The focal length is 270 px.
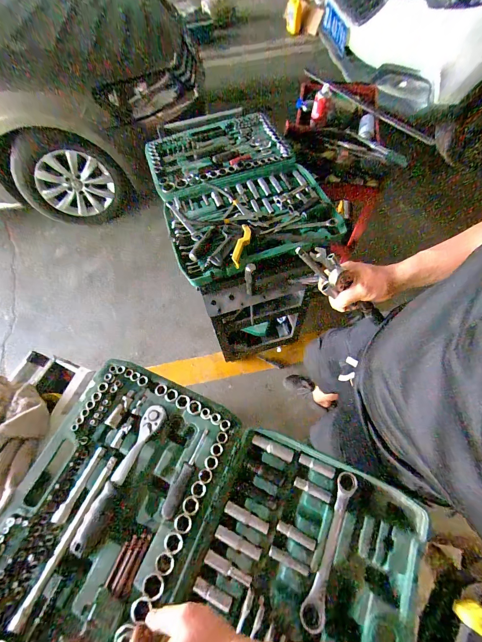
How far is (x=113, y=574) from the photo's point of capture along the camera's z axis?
417 mm

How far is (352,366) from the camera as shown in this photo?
60.0cm

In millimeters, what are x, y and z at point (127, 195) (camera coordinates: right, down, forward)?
(-825, -913, 1942)

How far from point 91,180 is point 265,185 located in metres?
1.49

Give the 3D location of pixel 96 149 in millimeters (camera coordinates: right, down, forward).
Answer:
(-833, -986, 1536)

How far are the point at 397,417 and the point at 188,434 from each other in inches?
14.01

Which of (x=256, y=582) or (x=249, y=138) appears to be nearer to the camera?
(x=256, y=582)

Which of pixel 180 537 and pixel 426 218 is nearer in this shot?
pixel 180 537

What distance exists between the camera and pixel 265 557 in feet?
1.40

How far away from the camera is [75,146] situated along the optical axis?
4.912ft

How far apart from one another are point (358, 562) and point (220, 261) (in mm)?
636

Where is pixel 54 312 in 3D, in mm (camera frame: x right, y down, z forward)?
(-1152, -53, 1646)

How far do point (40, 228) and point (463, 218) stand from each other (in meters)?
2.58

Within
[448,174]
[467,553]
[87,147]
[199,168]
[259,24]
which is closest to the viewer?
[467,553]

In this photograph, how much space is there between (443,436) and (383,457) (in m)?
0.25

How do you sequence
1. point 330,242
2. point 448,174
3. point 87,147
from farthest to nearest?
1. point 87,147
2. point 448,174
3. point 330,242

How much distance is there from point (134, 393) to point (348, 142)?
1.16 meters

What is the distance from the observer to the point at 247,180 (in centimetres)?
83.1

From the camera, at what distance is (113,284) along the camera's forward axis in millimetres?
1650

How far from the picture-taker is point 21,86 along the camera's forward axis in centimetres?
122.5

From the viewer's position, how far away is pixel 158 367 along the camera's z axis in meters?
1.45

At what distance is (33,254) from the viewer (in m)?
2.14

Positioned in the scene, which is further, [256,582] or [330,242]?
[330,242]
